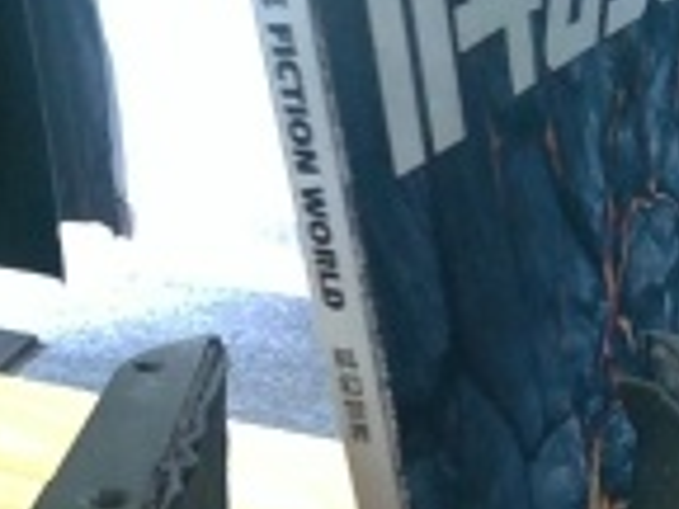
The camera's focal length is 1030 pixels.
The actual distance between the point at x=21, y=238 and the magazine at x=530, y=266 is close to 147 centimeters.
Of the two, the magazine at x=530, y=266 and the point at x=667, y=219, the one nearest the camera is the magazine at x=530, y=266.
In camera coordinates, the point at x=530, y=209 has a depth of 12 centimeters.
